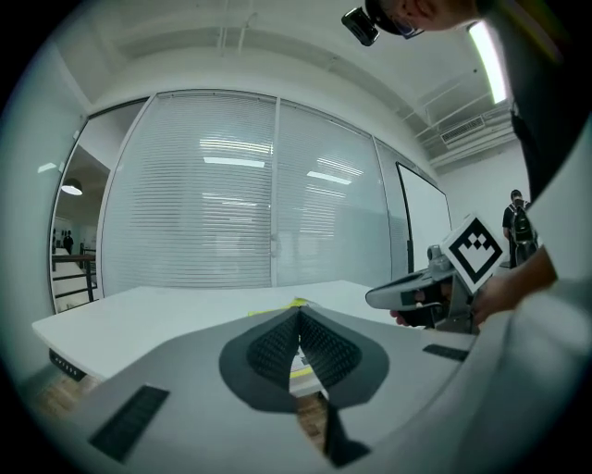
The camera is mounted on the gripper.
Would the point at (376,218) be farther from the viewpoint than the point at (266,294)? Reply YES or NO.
YES.
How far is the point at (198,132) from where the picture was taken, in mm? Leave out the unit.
655
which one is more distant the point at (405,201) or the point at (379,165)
point at (379,165)
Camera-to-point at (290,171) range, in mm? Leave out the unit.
841
